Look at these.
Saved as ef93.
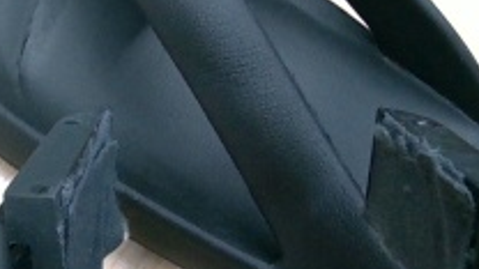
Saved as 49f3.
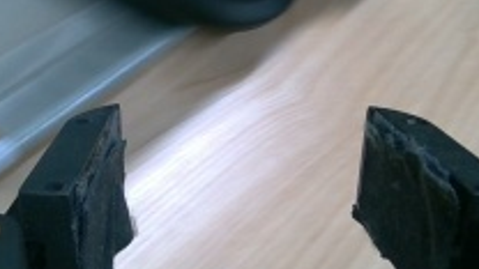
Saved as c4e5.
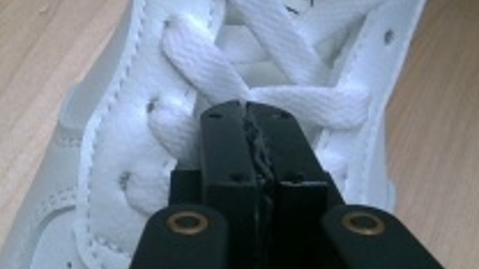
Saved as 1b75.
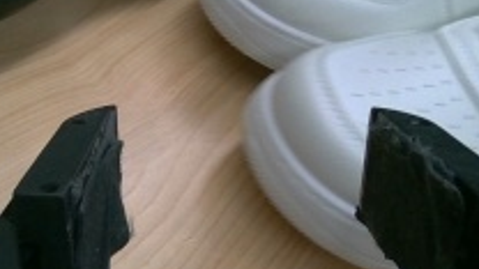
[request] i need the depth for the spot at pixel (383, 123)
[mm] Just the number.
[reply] 103
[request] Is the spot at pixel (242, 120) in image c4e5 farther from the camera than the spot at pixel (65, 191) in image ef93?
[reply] Yes.
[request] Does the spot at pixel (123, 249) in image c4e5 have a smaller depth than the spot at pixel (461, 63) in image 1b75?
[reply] Yes.
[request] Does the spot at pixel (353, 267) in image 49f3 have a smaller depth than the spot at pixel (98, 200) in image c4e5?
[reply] No.
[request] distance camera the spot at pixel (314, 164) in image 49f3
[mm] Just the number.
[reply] 255
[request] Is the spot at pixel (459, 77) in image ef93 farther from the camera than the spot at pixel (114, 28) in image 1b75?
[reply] No.
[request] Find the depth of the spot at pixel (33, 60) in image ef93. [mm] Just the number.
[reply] 148
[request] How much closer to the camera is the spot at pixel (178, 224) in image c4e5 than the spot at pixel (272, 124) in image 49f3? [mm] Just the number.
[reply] 187
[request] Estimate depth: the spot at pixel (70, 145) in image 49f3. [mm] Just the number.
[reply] 86
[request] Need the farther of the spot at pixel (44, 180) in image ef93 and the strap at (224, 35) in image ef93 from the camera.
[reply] strap at (224, 35) in image ef93
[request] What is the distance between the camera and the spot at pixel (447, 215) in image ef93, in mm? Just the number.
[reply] 83
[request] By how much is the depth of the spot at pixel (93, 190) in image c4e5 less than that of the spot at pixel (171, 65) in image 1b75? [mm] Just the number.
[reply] 152
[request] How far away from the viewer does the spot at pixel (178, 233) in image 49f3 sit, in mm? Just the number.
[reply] 214
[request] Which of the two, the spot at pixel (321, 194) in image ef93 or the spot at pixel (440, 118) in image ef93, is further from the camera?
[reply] spot at pixel (440, 118) in image ef93
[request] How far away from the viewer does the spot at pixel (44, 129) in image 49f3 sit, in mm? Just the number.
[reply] 211
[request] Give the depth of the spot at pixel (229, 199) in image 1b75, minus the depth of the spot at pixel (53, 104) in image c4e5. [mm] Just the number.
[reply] 59
